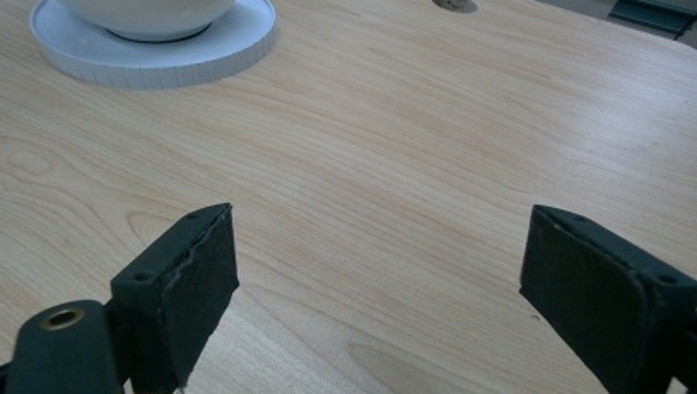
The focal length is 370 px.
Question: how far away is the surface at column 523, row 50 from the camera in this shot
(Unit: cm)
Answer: 34

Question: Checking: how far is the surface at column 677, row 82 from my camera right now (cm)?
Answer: 33

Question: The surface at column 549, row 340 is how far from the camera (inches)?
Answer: 6

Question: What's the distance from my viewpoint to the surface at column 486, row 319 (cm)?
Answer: 16

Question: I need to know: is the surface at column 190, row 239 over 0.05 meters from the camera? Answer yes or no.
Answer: Yes.

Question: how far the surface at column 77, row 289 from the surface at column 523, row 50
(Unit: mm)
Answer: 369

